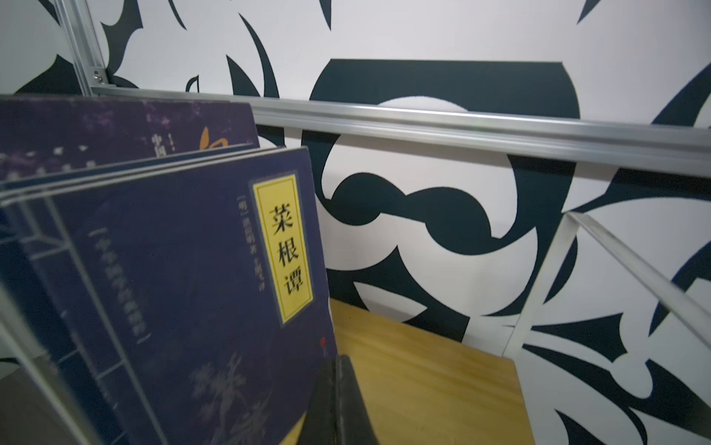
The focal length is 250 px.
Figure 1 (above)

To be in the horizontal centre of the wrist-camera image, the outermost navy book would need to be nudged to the right.
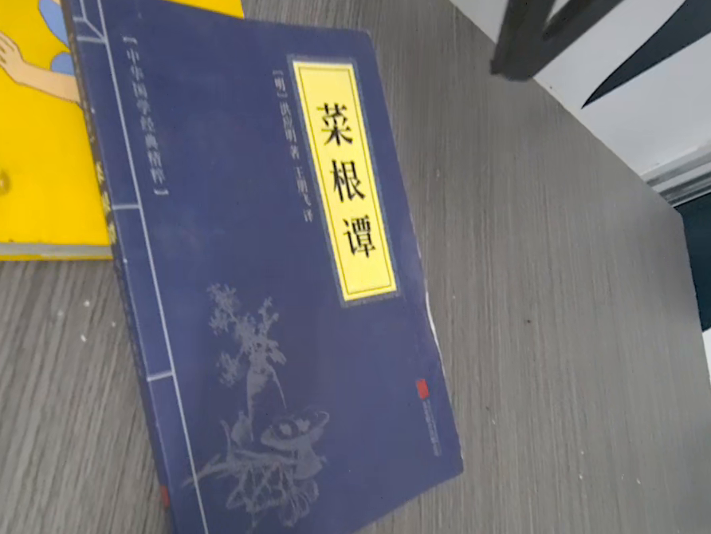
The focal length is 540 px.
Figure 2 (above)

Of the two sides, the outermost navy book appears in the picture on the left.
